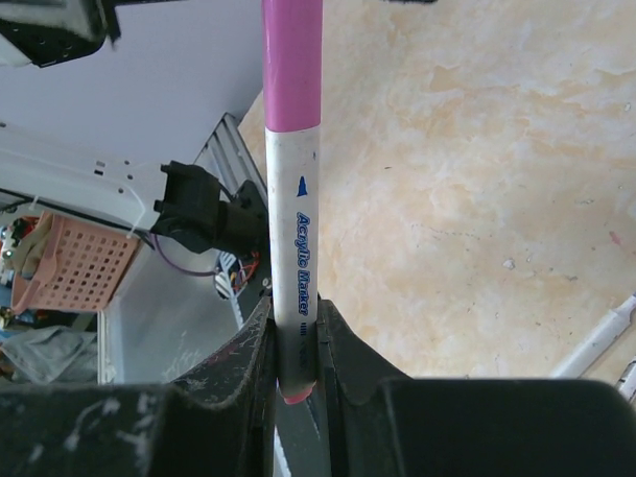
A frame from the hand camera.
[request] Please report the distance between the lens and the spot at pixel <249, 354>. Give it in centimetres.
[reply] 8.9 cm
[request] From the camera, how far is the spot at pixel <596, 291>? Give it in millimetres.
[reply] 260 mm
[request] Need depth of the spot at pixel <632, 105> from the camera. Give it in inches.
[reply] 10.9 in
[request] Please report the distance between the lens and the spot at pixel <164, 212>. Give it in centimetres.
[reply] 43.8 cm
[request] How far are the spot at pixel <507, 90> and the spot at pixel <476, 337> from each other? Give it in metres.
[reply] 0.209 m
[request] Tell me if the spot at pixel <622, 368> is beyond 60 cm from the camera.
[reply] no
